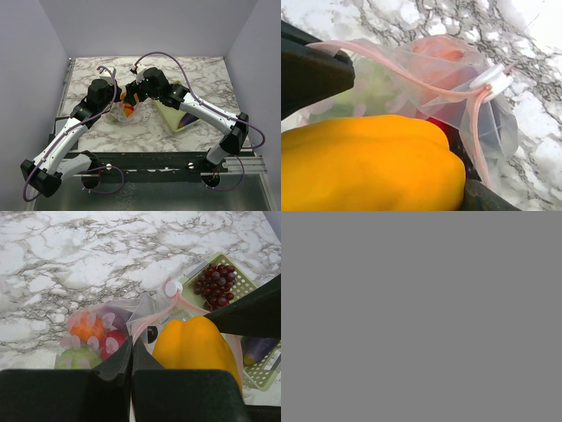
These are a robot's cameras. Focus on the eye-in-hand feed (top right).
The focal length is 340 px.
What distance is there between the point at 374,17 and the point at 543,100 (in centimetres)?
23.8

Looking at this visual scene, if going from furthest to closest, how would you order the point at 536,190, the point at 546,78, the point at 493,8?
the point at 493,8, the point at 546,78, the point at 536,190

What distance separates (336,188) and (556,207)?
1.084ft

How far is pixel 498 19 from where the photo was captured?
0.45 metres

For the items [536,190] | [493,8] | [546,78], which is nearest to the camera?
[536,190]

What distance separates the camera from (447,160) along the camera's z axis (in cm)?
13.2

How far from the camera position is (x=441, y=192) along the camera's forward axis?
0.12 meters

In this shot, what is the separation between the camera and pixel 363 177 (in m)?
0.11

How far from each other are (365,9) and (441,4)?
0.10m

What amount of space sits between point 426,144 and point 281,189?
0.184ft

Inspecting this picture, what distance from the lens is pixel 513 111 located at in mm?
409

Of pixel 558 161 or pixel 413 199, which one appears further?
pixel 558 161

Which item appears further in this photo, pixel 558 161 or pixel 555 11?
pixel 555 11

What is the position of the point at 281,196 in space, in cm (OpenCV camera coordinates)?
(-4.5, 2.9, 10.3)

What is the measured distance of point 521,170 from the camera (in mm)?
389

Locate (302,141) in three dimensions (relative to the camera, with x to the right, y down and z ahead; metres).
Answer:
(-0.045, 0.013, 0.125)

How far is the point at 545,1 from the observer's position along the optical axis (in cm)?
44.6

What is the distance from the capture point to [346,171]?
110mm

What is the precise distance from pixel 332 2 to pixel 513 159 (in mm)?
316

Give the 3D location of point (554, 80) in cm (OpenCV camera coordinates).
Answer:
(15.3, -2.8, 41.6)

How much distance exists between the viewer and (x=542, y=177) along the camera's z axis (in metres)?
0.39

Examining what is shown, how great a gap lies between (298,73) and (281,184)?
0.154 ft
